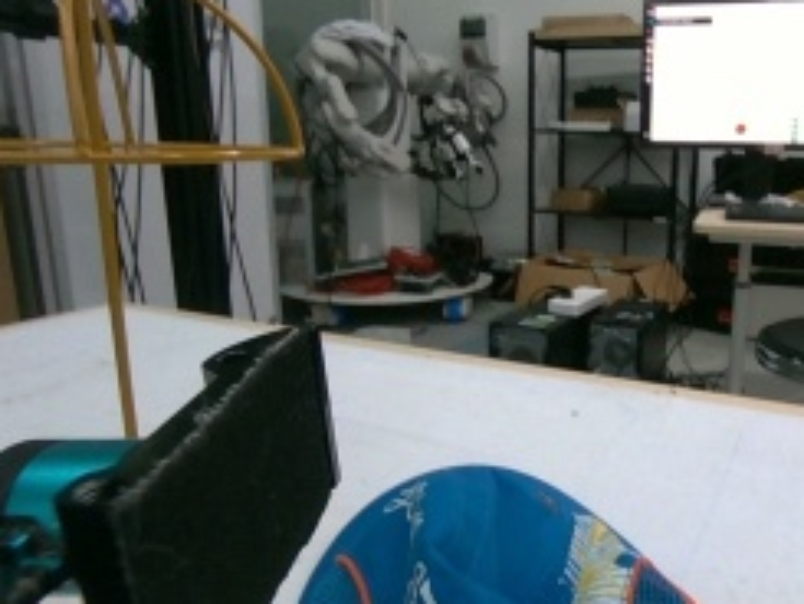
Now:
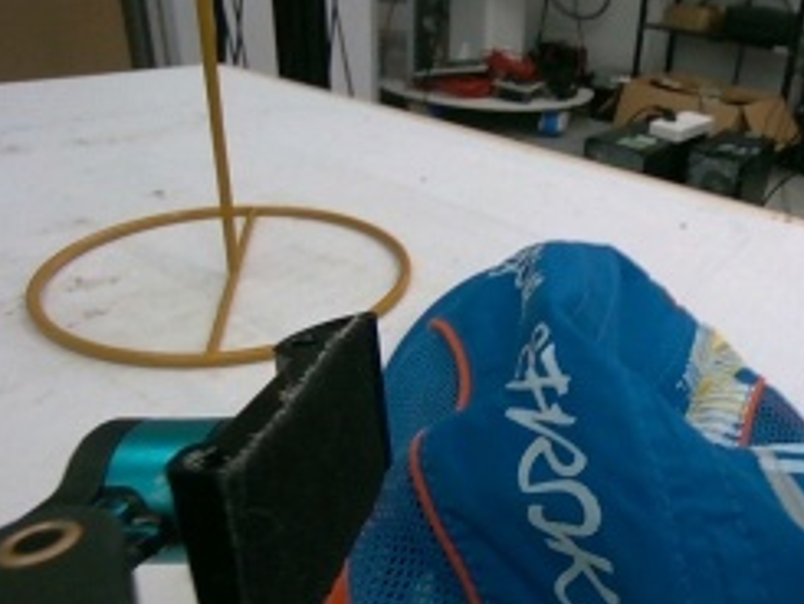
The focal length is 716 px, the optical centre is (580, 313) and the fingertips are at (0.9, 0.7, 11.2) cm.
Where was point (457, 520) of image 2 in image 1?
out of view
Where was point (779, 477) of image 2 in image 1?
out of view
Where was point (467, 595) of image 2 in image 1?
out of view
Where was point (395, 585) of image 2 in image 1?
out of view
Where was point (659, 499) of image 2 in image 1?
out of view
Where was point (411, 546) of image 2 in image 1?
out of view
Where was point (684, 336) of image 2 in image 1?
[562, 535]
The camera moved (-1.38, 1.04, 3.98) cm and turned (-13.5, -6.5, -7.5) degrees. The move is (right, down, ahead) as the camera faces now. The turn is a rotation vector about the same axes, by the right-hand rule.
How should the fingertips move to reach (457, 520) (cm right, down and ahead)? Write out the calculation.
Match in image 1: out of view, so can't triangulate
Depth ~ 11.8 cm
Right of the camera = (x - centre x) * depth / focal length = (457 - 580) * 11.8 / 716 = -2.0 cm
Down from the camera = (y - centre y) * depth / focal length = (520 - 313) * 11.8 / 716 = 3.4 cm
From the fingertips = (right, down, depth) - fingertips = (-2.0, 3.4, 11.8) - (0.9, 0.7, 11.2) = (-2.9, 2.7, 0.6) cm
Between the fingers? no
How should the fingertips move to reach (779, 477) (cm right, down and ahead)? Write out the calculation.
Match in image 1: out of view, so can't triangulate
Depth ~ 14.2 cm
Right of the camera = (x - centre x) * depth / focal length = (779 - 580) * 14.2 / 716 = 3.9 cm
Down from the camera = (y - centre y) * depth / focal length = (477 - 313) * 14.2 / 716 = 3.3 cm
From the fingertips = (right, down, depth) - fingertips = (3.9, 3.3, 14.2) - (0.9, 0.7, 11.2) = (3.0, 2.6, 3.0) cm
Between the fingers? no
